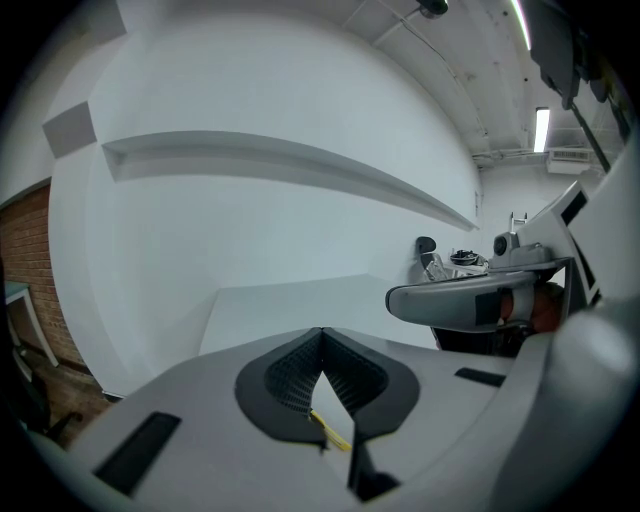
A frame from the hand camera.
Prompt: Where along the depth axis is the surface at x=446, y=157, counting from the camera, in m?
Response: 1.30

Prompt: Give me the difference in range between the surface at x=374, y=274 and the surface at x=339, y=122, the first being farther. Report lengths in m.
Response: 0.45

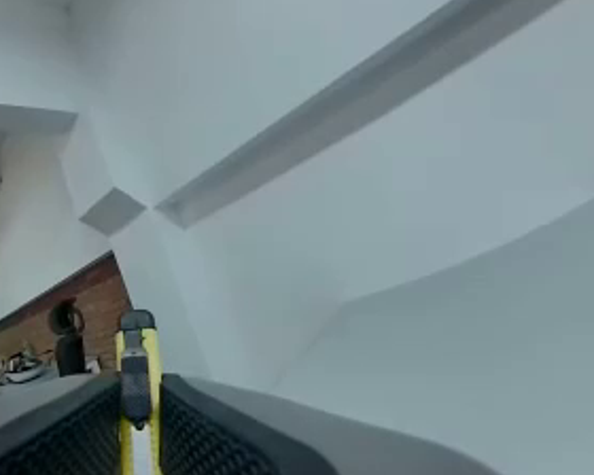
Prompt: Where along the depth axis is the surface at x=230, y=196, counting from the camera, in m?
Response: 1.42

Prompt: Give me the difference in range between the surface at x=107, y=28 and the surface at x=414, y=75, the first being farther. Report lengths in m.
Response: 0.27

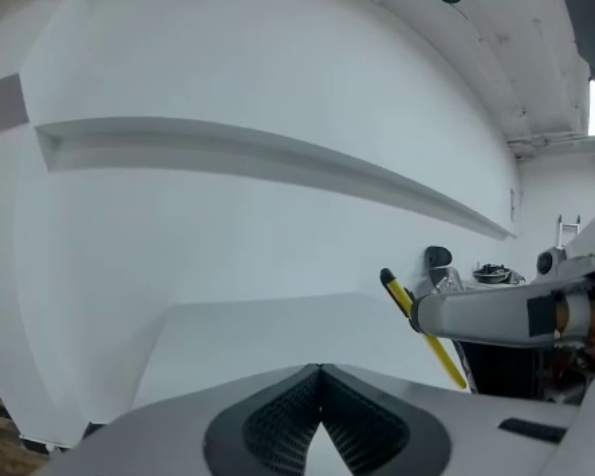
Prompt: Where along the depth axis is the knife at x=445, y=360, counting from the camera, in m?
Response: 0.11

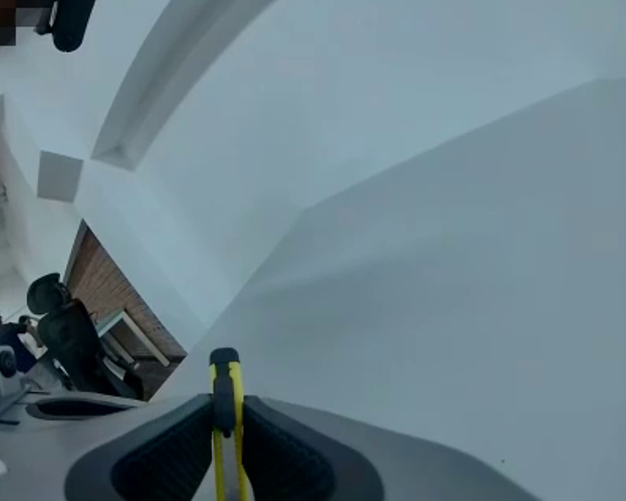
Prompt: Where along the depth axis is the surface at x=422, y=220, counting from the camera, in m?
Response: 0.31

